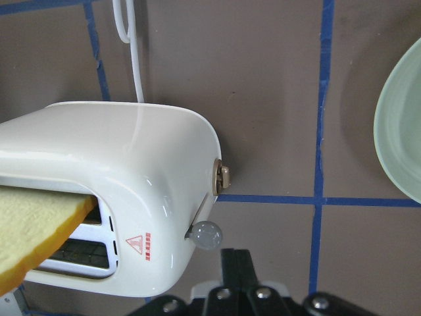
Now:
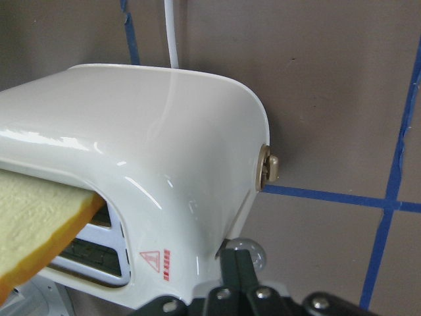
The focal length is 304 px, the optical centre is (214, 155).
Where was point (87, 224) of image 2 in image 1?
[80, 224]
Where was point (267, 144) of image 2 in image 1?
[219, 158]
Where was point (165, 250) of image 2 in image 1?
[146, 233]
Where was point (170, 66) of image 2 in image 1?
[137, 101]
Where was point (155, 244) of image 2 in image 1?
[138, 230]
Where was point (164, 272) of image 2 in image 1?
[146, 253]
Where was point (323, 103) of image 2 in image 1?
[259, 125]
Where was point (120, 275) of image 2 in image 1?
[108, 267]
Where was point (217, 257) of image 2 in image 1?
[186, 238]
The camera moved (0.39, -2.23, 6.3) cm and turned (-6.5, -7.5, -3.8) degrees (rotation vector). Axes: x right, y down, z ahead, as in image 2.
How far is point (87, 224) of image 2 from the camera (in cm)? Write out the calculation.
Match in image 1: (80, 224)
Lens distortion: small
Corrected for the turn = (80, 224) rotated by (6.5, 7.5, 3.8) degrees = (124, 179)
Disparity in y = 179 − 224 = -45 px
Pixels from centre = 179 − 155 = 24 px
Depth = (focal length × move down − pixels from centre × move ahead) / disparity = (304 × (-2.23) − 24 × 6.3) / (-45) = (-677.92 − 151.2) / (-45) = -829.12 / (-45) = 18.4 cm
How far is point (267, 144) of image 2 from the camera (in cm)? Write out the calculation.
Match in image 1: (219, 158)
Lens distortion: small
Corrected for the turn = (219, 158) rotated by (6.5, 7.5, 3.8) degrees = (260, 125)
Disparity in y = 125 − 144 = -19 px
Pixels from centre = 125 − 155 = -30 px
Depth = (focal length × move down − pixels from centre × move ahead) / disparity = (304 × (-2.23) − (-30) × 6.3) / (-19) = (-677.92 − (-189)) / (-19) = -488.92 / (-19) = 25.7 cm
